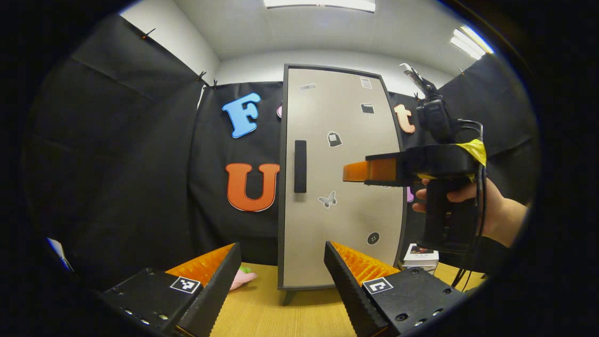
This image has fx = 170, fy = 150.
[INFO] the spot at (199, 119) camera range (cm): 88.2
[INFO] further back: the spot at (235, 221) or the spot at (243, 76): spot at (243, 76)
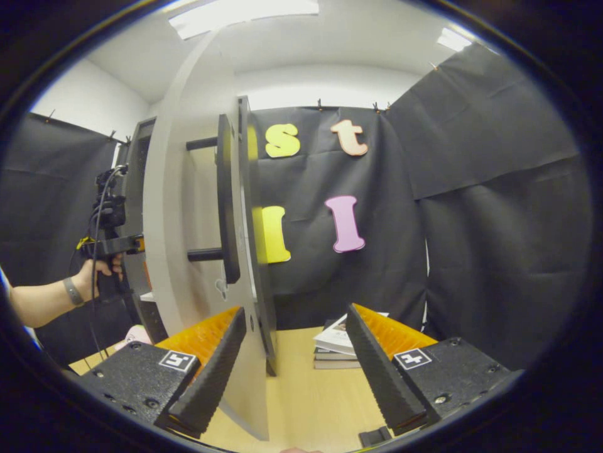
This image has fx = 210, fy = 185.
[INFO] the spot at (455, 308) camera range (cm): 68.2
